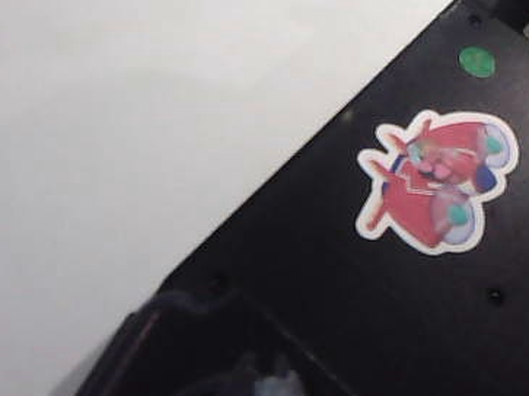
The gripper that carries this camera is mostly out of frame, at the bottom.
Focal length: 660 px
Along the tool axis, the pinkish sticker seen at <440, 165> sits beyond the tool tip by 77 mm.
Measured sideways from the fingers, the position of the pinkish sticker seen at <440, 165> is 38 mm to the right.
